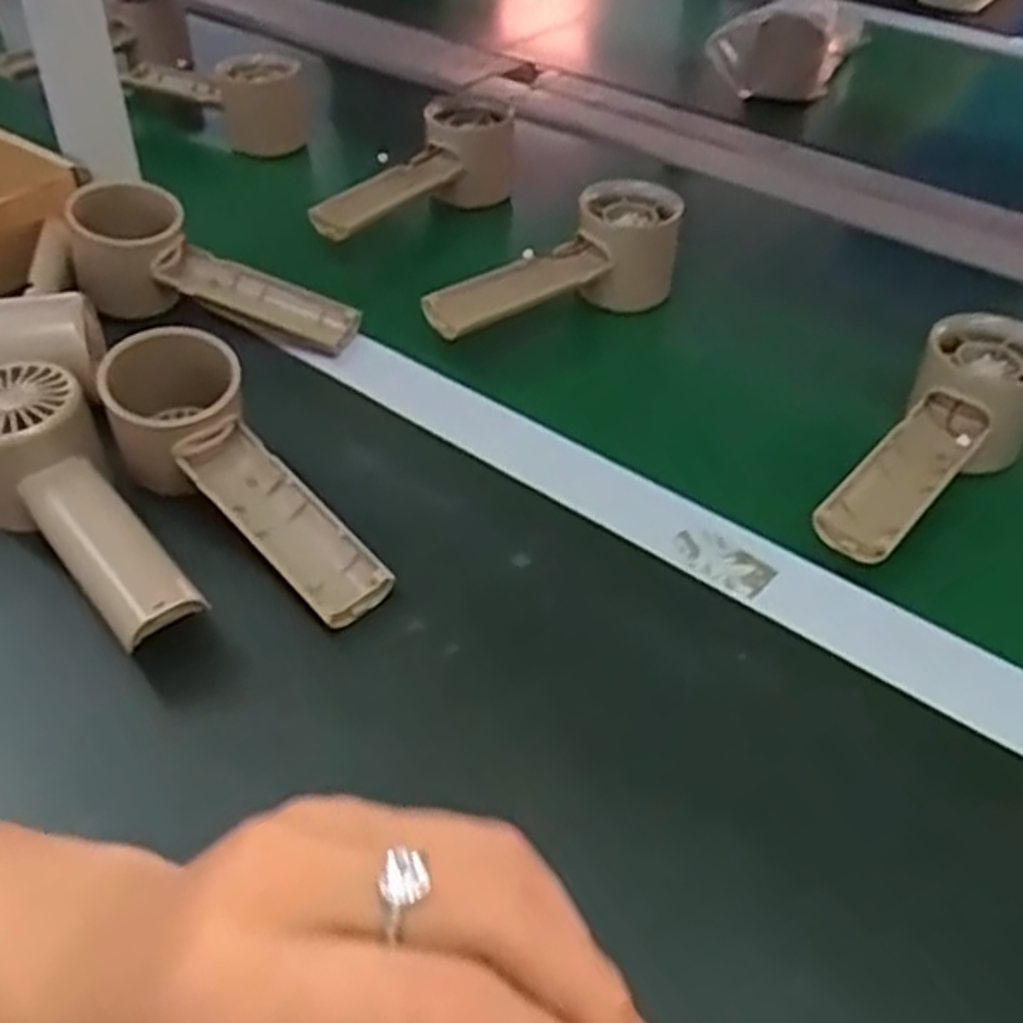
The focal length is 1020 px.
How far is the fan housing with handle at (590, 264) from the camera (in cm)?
57.4
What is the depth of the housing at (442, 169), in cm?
65.9
